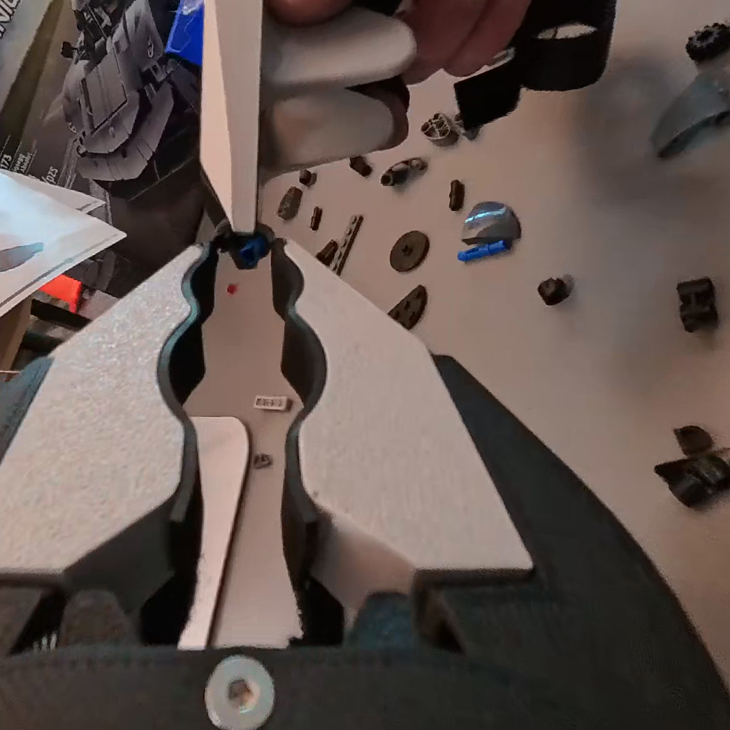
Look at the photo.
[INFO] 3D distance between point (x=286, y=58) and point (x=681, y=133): 6.0 inches.
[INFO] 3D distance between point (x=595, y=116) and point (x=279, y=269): 8.0 inches.
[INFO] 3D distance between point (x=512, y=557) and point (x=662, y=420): 6.2 inches.
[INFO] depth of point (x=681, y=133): 8.8 inches.
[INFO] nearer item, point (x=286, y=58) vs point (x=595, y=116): Point (x=286, y=58).
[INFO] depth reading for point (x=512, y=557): 2.8 inches.
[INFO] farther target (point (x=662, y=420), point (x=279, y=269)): Point (x=662, y=420).
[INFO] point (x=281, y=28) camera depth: 5.8 inches.
